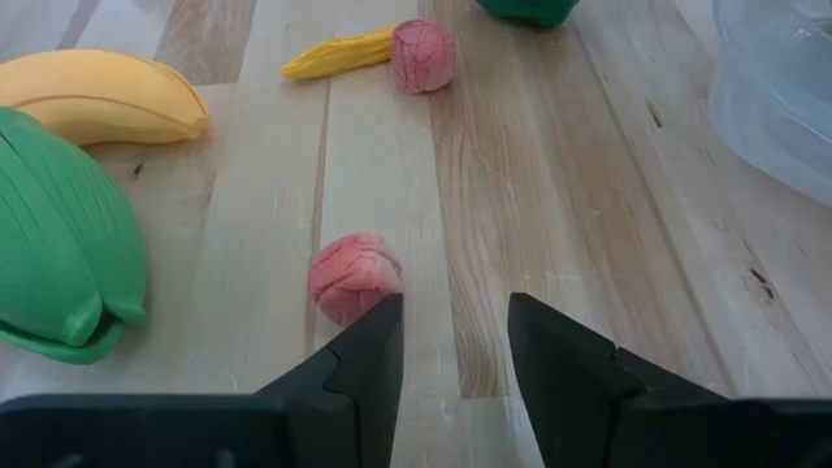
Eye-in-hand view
Input: Which side of the banana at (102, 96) is its near side to the gripper, right or left, as the camera sees it?
Output: Right
Input: To drag the green pod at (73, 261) away from the centre of the photo, which way should it be pulled, left or right?
Output: Left
Input: To bring the banana and the gripper together by moving only the banana, which way should it go in the camera view: right or left?
Output: Right
Input: If I widen the canvas only on the side opposite where the green pod lies relative to the gripper, do I extend the right or left edge?
Output: Right
